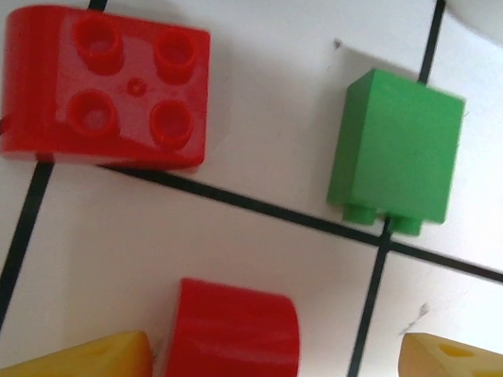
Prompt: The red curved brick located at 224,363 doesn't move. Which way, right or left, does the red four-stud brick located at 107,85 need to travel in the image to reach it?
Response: right

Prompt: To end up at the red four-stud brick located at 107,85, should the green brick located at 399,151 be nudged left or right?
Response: left

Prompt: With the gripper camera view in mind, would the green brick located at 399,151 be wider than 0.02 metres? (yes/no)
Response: yes

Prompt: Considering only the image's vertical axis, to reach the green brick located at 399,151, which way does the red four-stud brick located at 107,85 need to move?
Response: down

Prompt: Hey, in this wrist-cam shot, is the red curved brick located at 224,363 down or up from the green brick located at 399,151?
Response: down

